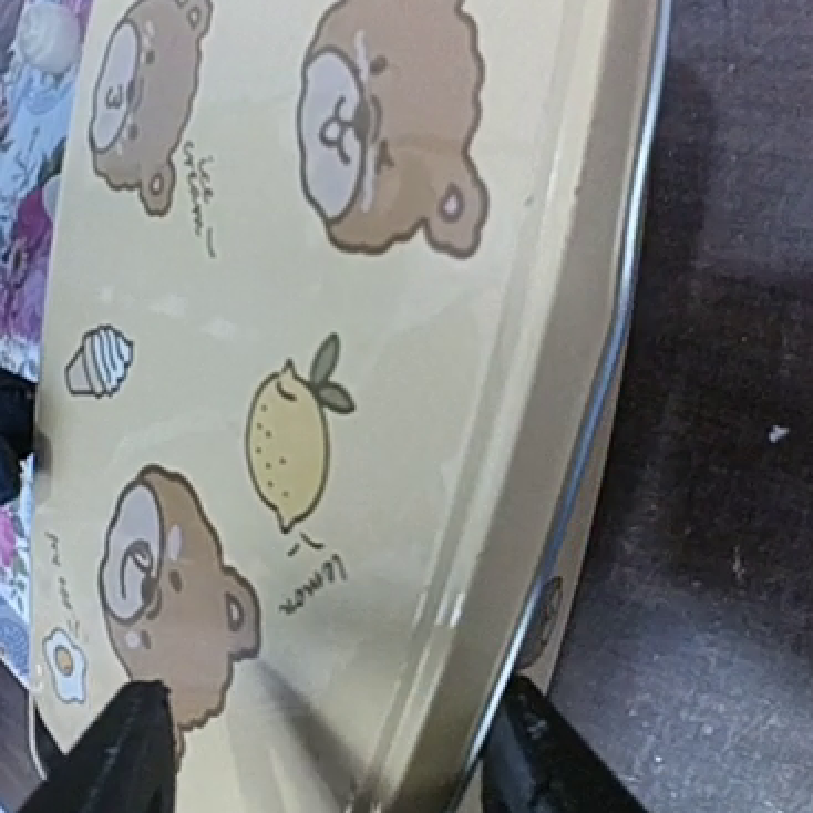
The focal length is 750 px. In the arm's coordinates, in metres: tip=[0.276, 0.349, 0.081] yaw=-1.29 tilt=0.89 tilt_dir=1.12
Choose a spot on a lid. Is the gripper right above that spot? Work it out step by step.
Lid: pixel (342, 213)
Where the gripper would land: (325, 717)
Error right in the picture ≈ 0.007 m
Error up in the picture ≈ 0.067 m
Picture right, in the arm's axes = (cos(yaw), sin(yaw)) = (cos(-1.29), sin(-1.29)) = (0.277, -0.961)
Picture up, in the arm's axes = (-sin(yaw), cos(yaw)) = (0.961, 0.277)
Move = error right × picture right + error up × picture up = 0.007 × (0.277, -0.961) + 0.067 × (0.961, 0.277) = (0.066, 0.012) m
New position = tip + move = (0.276, 0.349) + (0.066, 0.012) = (0.342, 0.361) m
Length of the move = √(0.066² + 0.012²) = 0.067 m
Lined up (within 0.02 m)? 0.067 ≥ 0.02, so no
